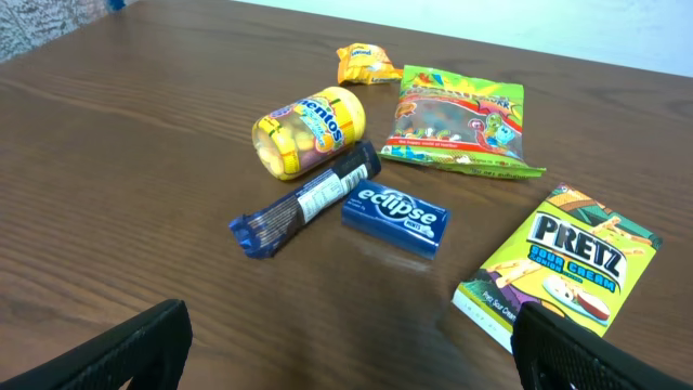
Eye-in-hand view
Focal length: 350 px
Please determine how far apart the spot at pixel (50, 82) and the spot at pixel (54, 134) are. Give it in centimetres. 11.1cm
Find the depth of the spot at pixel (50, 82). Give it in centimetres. 40.7cm
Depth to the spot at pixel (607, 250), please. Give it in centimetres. 24.0cm
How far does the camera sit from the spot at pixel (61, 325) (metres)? 0.220m
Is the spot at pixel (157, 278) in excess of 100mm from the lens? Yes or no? yes
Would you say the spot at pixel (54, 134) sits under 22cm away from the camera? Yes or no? no
